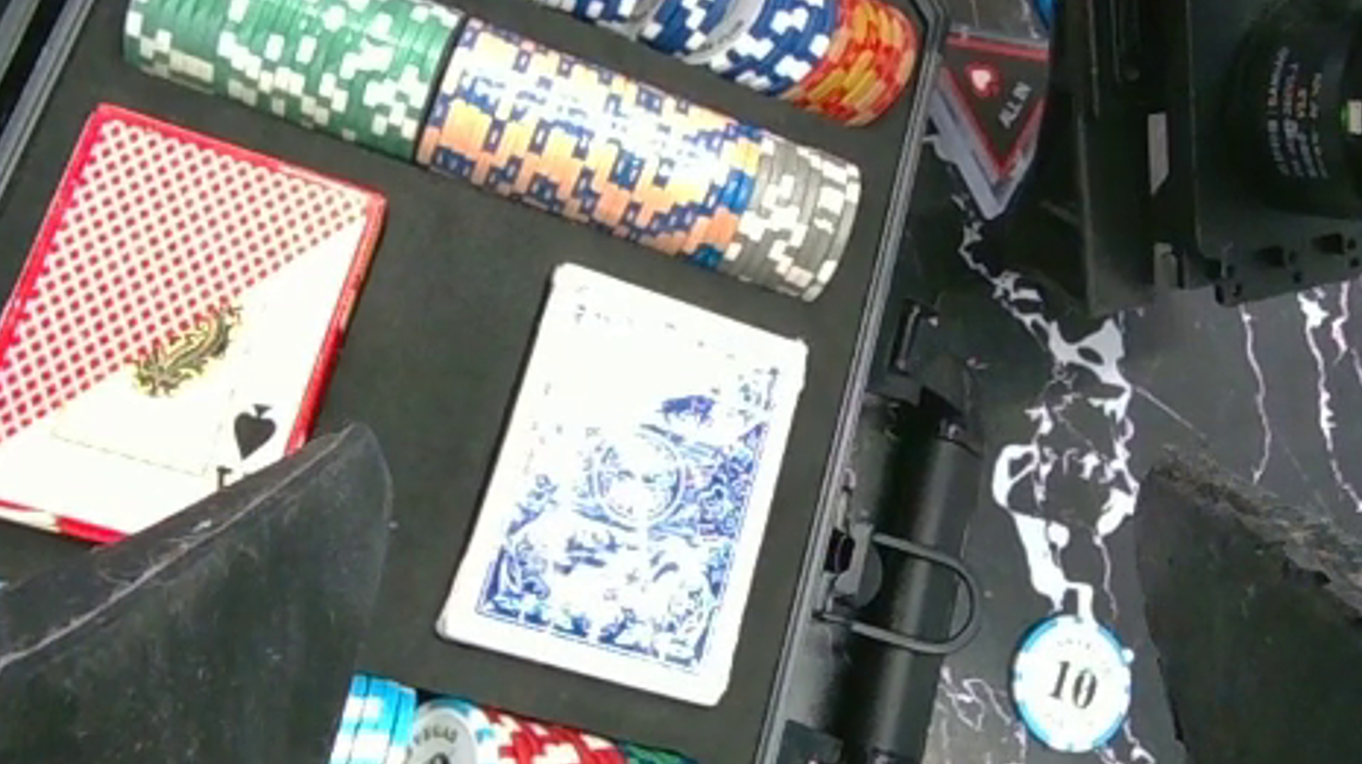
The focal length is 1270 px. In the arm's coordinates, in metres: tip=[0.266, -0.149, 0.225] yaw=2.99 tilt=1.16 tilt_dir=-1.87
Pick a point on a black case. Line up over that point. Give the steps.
Black case: pixel (470, 247)
Spot straight below the gripper: (543, 558)
Error right in the picture ≈ -0.020 m
Error up in the picture ≈ 0.073 m
Picture right, in the arm's axes = (cos(yaw), sin(yaw)) = (cos(2.99), sin(2.99)) = (-0.989, 0.151)
Picture up, in the arm's axes = (-sin(yaw), cos(yaw)) = (-0.151, -0.989)
Move = error right × picture right + error up × picture up = -0.020 × (-0.989, 0.151) + 0.073 × (-0.151, -0.989) = (0.009, -0.075) m
New position = tip + move = (0.266, -0.149) + (0.009, -0.075) = (0.275, -0.224) m
Distance to move = √(0.009² + (-0.075)²) = 0.076 m
Lined up before moving (within 0.02 m)? 0.076 ≥ 0.02, so no
